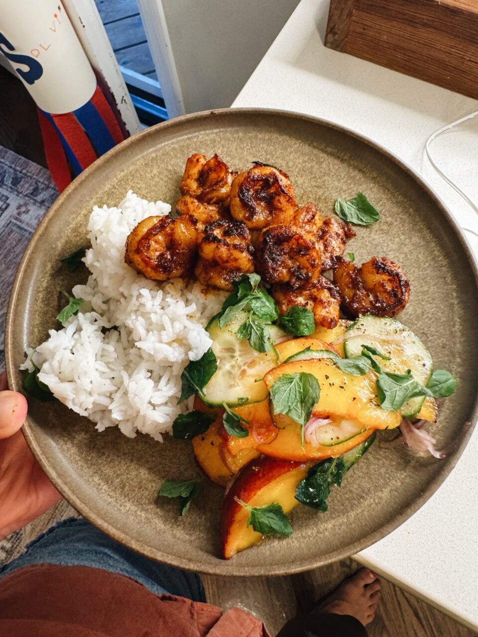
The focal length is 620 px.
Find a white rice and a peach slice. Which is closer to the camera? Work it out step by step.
White rice: at (134, 339), depth ≈ 35.2 cm
Peach slice: at (339, 394), depth ≈ 31.5 cm
Comparison: 31.5 < 35.2
Closer to the camera: peach slice
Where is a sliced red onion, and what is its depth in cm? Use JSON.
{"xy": [419, 439], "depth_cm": 32.9}
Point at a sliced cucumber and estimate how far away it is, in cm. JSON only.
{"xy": [393, 348], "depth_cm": 34.2}
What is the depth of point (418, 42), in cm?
40.0
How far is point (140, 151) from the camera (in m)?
0.38
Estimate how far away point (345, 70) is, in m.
0.43
